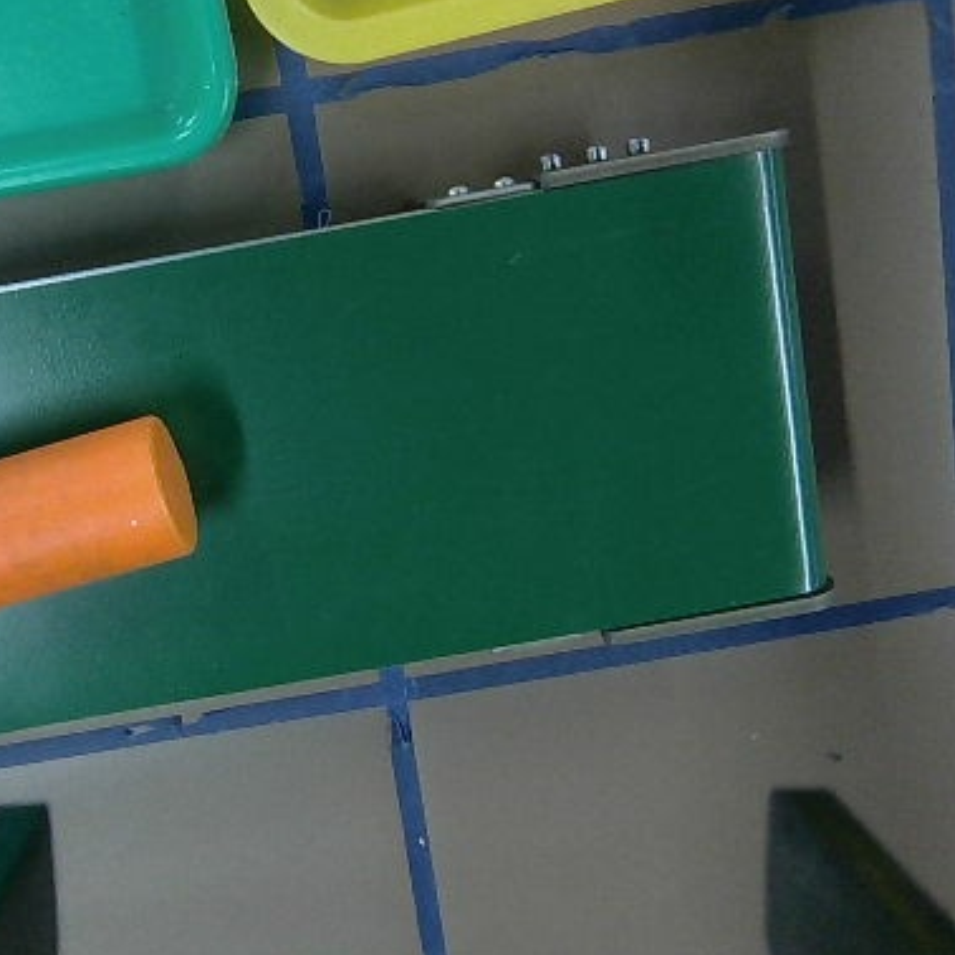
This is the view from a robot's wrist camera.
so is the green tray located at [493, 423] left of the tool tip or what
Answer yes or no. No
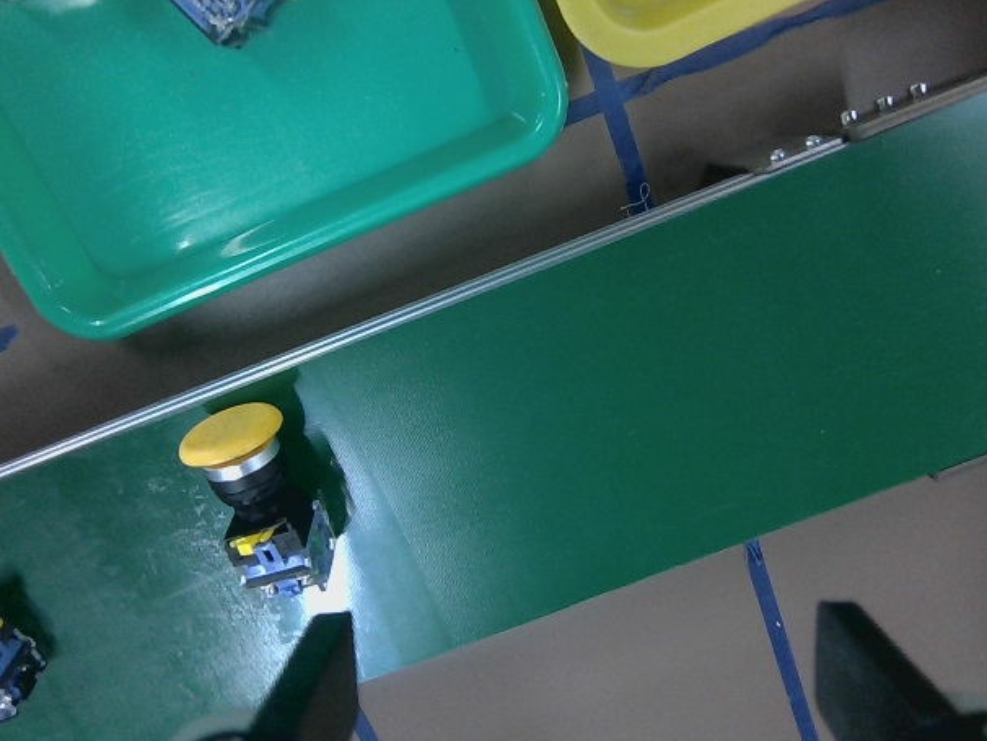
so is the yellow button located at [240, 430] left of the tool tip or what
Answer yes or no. Yes
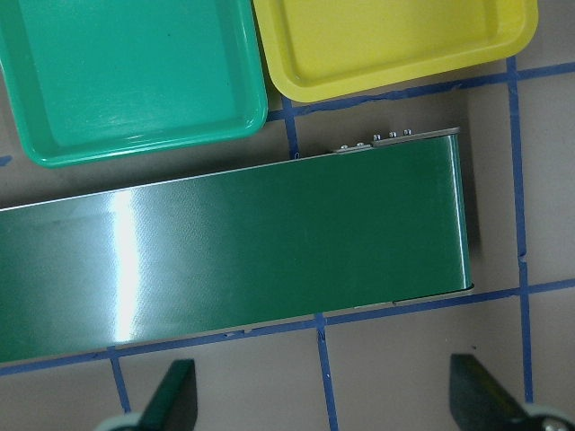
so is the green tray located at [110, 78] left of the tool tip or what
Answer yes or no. Yes
